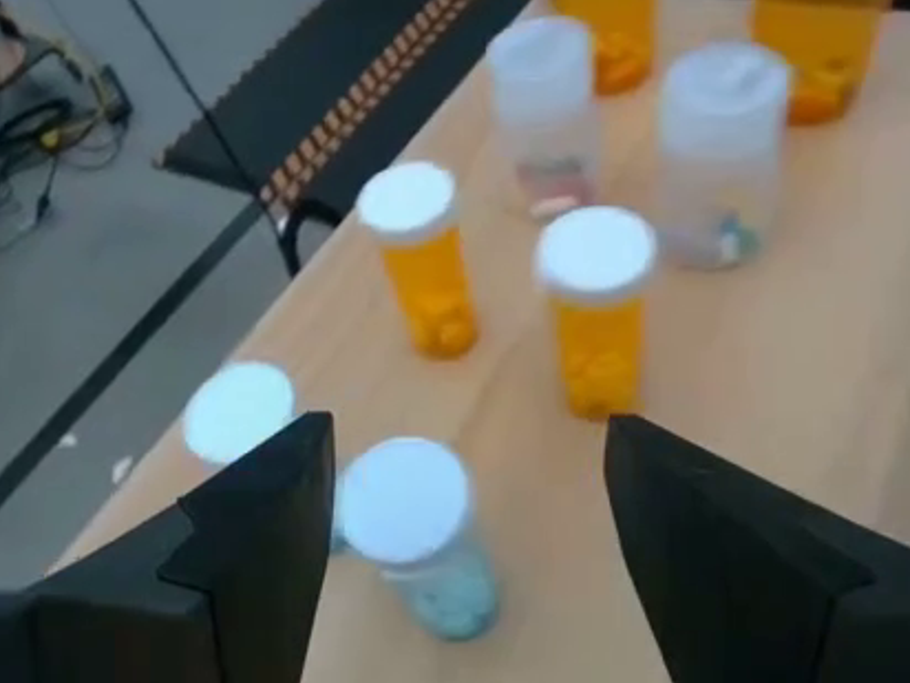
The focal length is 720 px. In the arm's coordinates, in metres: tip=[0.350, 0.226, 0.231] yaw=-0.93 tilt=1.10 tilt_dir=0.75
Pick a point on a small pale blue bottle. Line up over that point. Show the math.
Small pale blue bottle: at (414, 538)
Going straight down, the gripper lands at: (526, 640)
Offset right in the image ≈ -0.015 m
Offset up in the image ≈ 0.001 m
Image right, in the arm's axes = (cos(yaw), sin(yaw)) = (cos(-0.93), sin(-0.93)) = (0.598, -0.802)
Image up, in the arm's axes = (-sin(yaw), cos(yaw)) = (0.802, 0.598)
Move = offset right · image right + offset up · image up = -0.015 · (0.598, -0.802) + 0.001 · (0.802, 0.598) = (-0.008, 0.013) m
New position = tip + move = (0.350, 0.226) + (-0.008, 0.013) = (0.342, 0.239) m
Length of the move = √((-0.008)² + 0.013²) = 0.015 m
Lined up before moving (within 0.02 m)? 0.015 < 0.02, so yes
